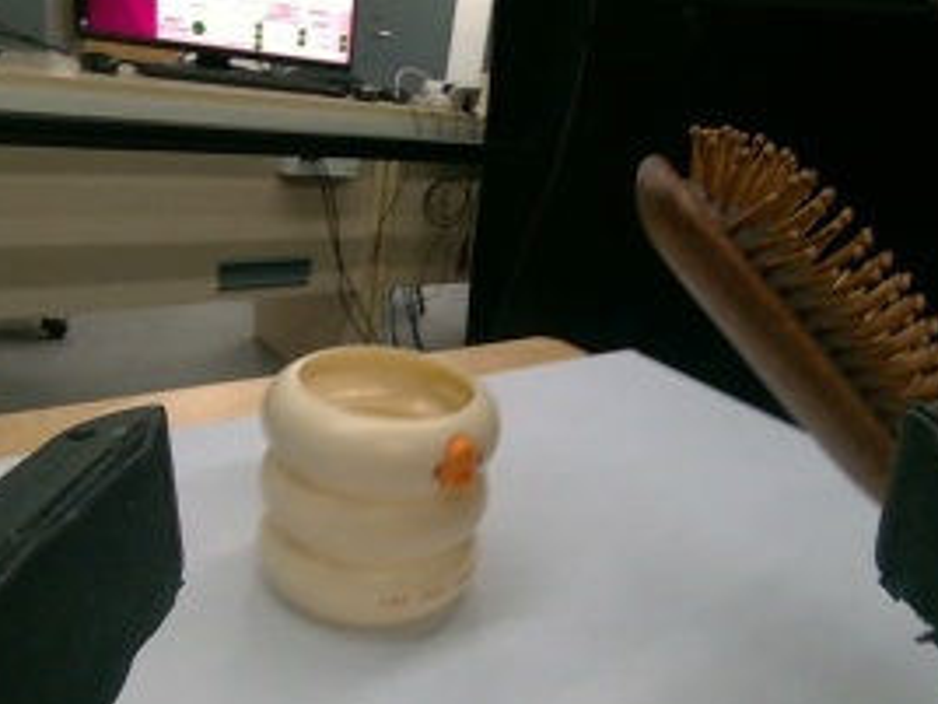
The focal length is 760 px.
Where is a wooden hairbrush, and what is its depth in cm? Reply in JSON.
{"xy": [813, 306], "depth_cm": 19.8}
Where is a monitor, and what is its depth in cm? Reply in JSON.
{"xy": [271, 15], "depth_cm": 171.4}
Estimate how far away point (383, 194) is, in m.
1.72
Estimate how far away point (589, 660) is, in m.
0.33
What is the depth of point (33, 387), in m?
1.80
